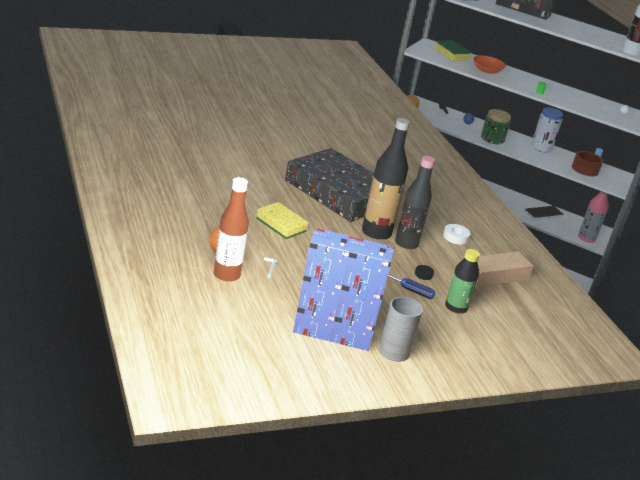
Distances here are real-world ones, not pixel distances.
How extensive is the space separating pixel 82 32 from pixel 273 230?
4.130ft

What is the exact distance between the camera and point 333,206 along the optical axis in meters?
2.341

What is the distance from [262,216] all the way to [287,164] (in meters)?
0.236

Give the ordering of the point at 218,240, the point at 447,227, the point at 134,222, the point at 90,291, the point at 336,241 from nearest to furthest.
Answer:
the point at 336,241 → the point at 218,240 → the point at 134,222 → the point at 447,227 → the point at 90,291

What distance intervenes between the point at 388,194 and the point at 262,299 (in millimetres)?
429

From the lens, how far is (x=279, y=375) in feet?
5.848

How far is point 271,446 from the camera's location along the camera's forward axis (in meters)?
2.492

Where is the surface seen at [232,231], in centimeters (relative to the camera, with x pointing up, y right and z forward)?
(1.8, -18.2, 194.8)

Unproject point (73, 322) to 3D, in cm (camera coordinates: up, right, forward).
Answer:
(-24.6, -73.4, 278.6)

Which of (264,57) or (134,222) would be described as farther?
(264,57)

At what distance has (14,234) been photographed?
122.76 inches

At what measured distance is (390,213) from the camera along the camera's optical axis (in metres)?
2.235

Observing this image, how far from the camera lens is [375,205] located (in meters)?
2.228

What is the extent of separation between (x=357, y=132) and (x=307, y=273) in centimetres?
102.9

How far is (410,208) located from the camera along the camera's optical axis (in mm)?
2202

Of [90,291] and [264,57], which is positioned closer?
[90,291]

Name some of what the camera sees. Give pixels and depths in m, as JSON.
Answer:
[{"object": "sponge", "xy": [282, 220], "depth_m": 2.215}, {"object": "screwdriver", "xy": [416, 287], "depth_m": 2.086}]

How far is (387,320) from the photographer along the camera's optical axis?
1.856 meters
